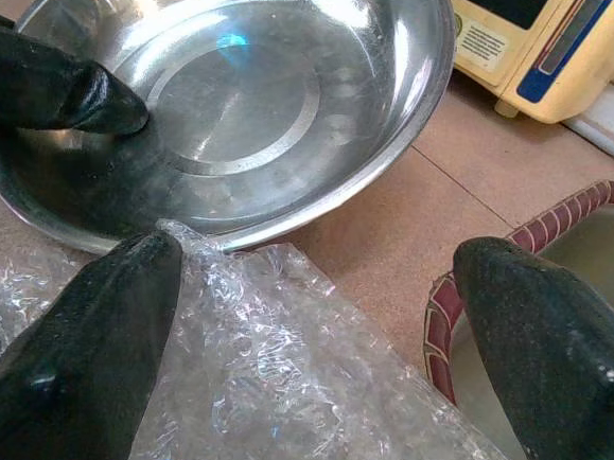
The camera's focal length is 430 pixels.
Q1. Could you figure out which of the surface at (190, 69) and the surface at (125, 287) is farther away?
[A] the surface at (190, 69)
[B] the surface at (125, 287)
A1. A

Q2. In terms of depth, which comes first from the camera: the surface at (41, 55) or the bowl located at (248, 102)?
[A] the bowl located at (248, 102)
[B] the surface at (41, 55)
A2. B

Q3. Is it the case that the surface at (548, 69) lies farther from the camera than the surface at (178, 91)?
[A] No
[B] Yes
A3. B

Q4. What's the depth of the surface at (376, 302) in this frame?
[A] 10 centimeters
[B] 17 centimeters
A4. B

